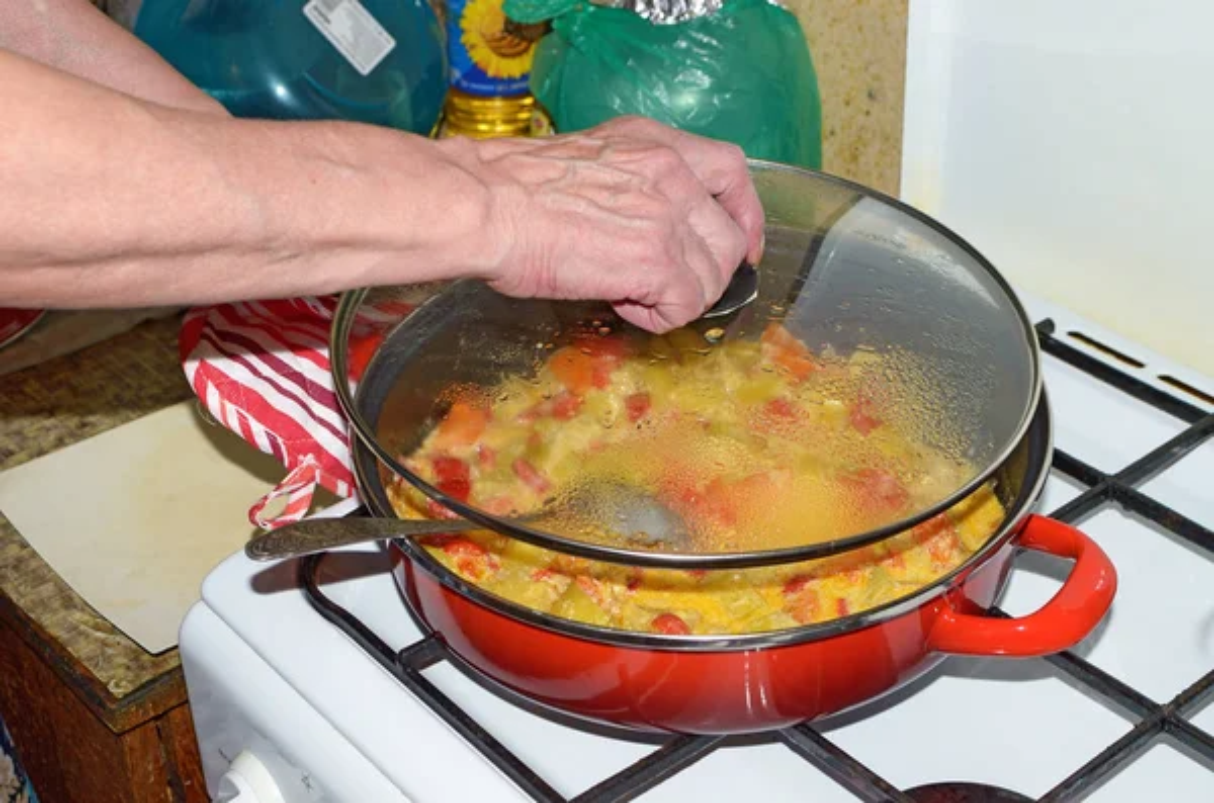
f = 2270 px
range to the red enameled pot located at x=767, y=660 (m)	0.868
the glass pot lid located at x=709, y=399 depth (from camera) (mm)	961
